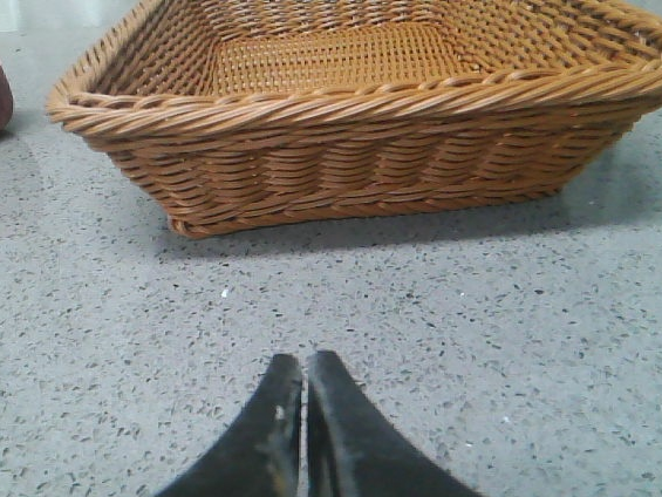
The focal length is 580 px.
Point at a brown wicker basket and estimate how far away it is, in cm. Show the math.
Position in the image: (369, 106)
Opposite edges: (50, 118), (639, 118)
Span in pixels = 639 - 50 = 589 px
Actual span ~ 20.7 cm
Distance from the camera = focal length * actual span / span in pixels = 580 * 20.7 / 589 = 20.4 cm
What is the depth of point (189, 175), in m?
0.22
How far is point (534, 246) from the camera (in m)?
0.23
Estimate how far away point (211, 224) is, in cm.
24.5
